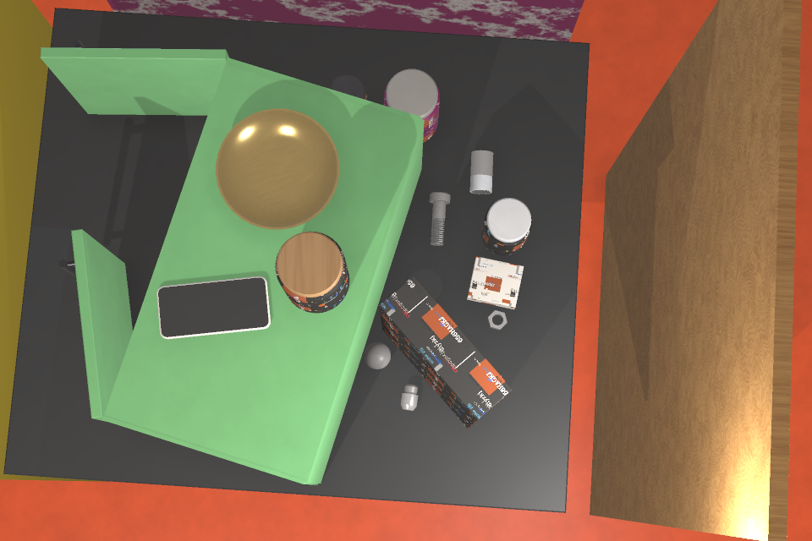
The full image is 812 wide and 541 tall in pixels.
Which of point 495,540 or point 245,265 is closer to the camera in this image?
point 245,265

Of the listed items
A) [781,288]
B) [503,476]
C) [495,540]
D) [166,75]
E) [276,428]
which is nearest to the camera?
[781,288]

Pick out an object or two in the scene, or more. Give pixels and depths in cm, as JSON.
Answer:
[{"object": "box", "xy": [495, 282], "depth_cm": 210.7}, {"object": "ball", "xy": [377, 355], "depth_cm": 207.7}]

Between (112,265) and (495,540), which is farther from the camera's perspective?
(495,540)

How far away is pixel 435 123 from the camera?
83.09 inches

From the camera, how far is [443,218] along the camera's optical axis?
212.6 cm

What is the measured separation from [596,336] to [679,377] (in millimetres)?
967

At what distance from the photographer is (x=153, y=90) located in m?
2.04

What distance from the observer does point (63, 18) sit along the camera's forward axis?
2195 millimetres

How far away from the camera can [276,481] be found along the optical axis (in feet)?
6.85

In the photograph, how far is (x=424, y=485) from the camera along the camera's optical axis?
6.850 ft

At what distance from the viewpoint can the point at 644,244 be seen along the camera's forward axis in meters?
2.51

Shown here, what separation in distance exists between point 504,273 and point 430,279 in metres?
0.11

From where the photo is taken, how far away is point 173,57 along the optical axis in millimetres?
1883

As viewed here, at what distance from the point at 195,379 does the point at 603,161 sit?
1.53 m

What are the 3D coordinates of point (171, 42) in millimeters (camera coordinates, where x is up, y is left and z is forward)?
(350, 361, 2189)

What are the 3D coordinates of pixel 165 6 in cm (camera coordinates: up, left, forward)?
(48.2, 43.9, 259.6)

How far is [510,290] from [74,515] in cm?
133.3
